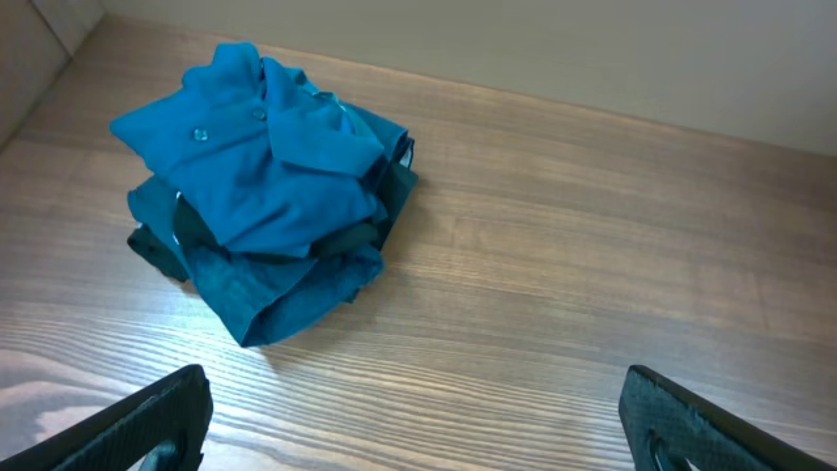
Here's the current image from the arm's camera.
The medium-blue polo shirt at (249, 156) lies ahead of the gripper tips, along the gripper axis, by 312 mm.
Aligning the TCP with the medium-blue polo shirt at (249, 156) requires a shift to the left.
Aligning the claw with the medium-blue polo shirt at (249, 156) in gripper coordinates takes 157 mm to the left and 33 mm down.
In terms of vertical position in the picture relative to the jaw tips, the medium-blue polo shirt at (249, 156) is further up.
